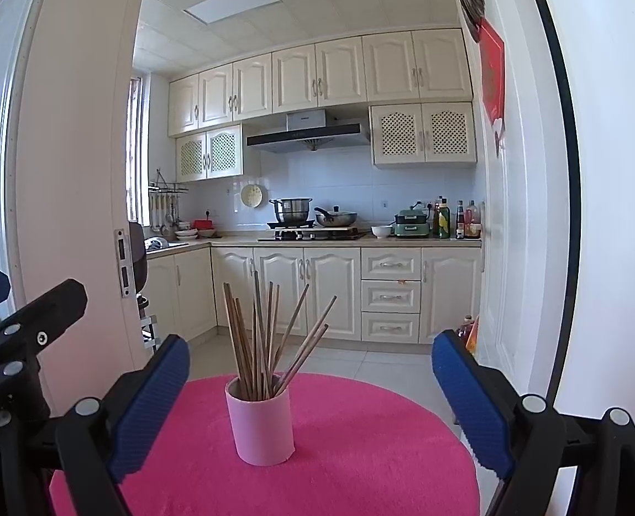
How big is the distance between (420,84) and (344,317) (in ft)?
5.646

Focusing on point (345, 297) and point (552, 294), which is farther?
point (345, 297)

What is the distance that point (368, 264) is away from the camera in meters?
2.245

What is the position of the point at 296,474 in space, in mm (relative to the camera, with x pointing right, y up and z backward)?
(-25, -275, -373)

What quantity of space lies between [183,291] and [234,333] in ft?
6.831

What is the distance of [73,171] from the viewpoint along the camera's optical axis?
0.503 m

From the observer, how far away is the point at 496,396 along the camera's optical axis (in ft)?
0.250

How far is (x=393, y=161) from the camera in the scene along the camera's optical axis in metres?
2.331

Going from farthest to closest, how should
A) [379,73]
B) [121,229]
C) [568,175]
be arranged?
[379,73] > [121,229] > [568,175]

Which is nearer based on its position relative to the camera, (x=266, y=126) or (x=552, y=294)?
(x=552, y=294)

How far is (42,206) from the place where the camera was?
0.445 m

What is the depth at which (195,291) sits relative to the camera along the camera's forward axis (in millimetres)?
2486

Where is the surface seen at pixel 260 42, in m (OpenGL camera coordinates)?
(-0.439, 1.663, -2.247)

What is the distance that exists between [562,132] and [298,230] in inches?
88.26

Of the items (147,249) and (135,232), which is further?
(147,249)

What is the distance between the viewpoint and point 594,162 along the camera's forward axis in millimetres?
308

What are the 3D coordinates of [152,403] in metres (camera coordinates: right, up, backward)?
(-0.046, -0.042, -0.083)

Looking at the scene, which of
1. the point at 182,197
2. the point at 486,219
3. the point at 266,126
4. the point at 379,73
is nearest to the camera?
the point at 486,219

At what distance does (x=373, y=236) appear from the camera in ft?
8.103

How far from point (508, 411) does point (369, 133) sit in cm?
253.2

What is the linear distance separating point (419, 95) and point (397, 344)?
172.1cm

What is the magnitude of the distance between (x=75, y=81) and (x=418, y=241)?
6.678ft

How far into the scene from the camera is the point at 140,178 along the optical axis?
261.4 cm
